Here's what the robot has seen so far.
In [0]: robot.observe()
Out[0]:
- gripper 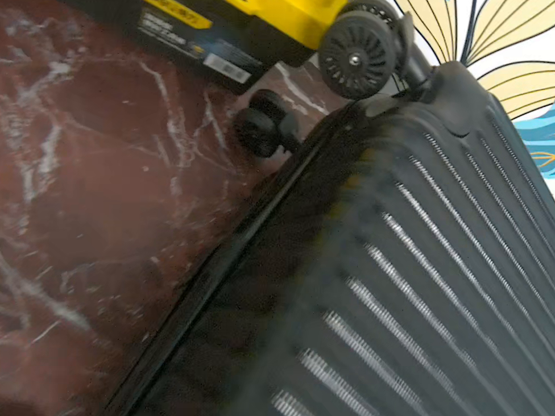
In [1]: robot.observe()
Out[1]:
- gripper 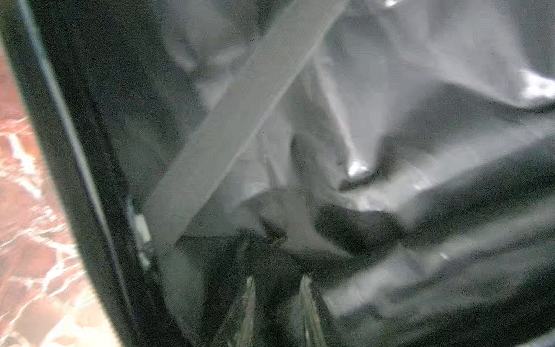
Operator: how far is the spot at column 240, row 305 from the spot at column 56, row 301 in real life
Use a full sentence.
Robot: distance from the spot at column 56, row 301 to the spot at column 240, row 305 is roughly 23.9 cm
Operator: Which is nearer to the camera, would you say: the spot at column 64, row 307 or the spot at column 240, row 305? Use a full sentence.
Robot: Depth-wise, of the spot at column 64, row 307 and the spot at column 240, row 305, the nearer is the spot at column 240, row 305.
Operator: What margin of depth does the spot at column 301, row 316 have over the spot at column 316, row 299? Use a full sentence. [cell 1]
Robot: Behind the spot at column 316, row 299, at a greater camera distance, sits the spot at column 301, row 316, by 5.3 cm.
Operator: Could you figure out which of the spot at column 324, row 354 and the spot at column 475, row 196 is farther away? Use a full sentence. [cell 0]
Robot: Ranking the spot at column 324, row 354 and the spot at column 475, row 196 by depth, the farther comes out as the spot at column 475, row 196.
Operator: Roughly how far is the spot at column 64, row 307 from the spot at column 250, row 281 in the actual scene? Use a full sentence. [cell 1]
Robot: The estimated distance from the spot at column 250, row 281 to the spot at column 64, row 307 is 23.0 cm.
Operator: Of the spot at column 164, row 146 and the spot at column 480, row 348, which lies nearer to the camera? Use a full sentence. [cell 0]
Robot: Between the spot at column 164, row 146 and the spot at column 480, row 348, the one more in the foreground is the spot at column 480, row 348.
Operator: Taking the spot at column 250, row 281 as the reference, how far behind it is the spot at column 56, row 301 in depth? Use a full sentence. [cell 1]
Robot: The offset in depth of the spot at column 56, row 301 relative to the spot at column 250, row 281 is 10.0 cm.
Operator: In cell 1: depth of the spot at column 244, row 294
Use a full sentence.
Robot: Along the camera's viewing axis, the spot at column 244, row 294 is 7.8 cm out.
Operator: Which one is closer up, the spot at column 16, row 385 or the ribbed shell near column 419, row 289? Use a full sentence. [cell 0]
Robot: Looking at the spot at column 16, row 385 and the ribbed shell near column 419, row 289, the camera sits closer to the ribbed shell near column 419, row 289.
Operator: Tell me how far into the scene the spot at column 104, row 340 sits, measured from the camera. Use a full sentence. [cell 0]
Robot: The distance from the camera to the spot at column 104, row 340 comes out to 31.8 cm.
